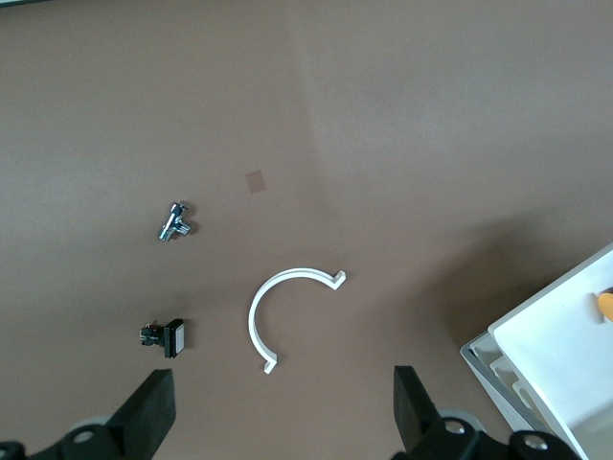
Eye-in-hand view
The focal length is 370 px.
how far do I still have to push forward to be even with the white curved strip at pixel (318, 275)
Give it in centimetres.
39.9 cm.
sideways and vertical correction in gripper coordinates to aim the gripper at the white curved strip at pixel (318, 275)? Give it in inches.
Right: 0.9 in / down: 1.4 in.
